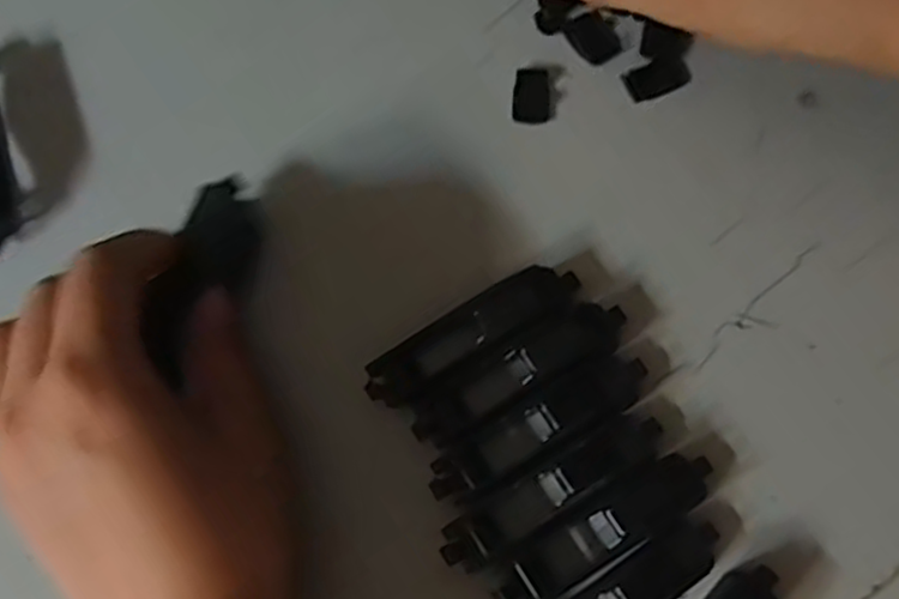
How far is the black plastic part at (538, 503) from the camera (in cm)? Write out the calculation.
Opposite edges: (444, 560), (654, 420)
Physical size ≈ 7.7 cm
Apparent size = √((654 - 444)² + (560 - 420)²) = 252 px
Focal length ≈ 870 px
Depth = focal length × physical size / apparent size = 870 × 7.7 / 252 = 26.6 cm
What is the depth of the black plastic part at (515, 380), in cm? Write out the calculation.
Opposite edges: (414, 431), (621, 311)
Physical size ≈ 7.6 cm
Apparent size = √((621 - 414)² + (431 - 311)²) = 239 px
Depth = focal length × physical size / apparent size = 870 × 7.6 / 239 = 27.7 cm
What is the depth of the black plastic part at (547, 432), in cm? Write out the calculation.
Opposite edges: (432, 491), (642, 363)
Physical size ≈ 7.6 cm
Apparent size = √((642 - 432)² + (491 - 363)²) = 246 px
Depth = focal length × physical size / apparent size = 870 × 7.6 / 246 = 26.9 cm
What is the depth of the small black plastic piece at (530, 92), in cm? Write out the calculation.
Opposite edges: (533, 66), (533, 125)
Physical size ≈ 2.1 cm
Apparent size = 125 - 66 = 59 px
Depth = focal length × physical size / apparent size = 870 × 2.1 / 59 = 31.0 cm
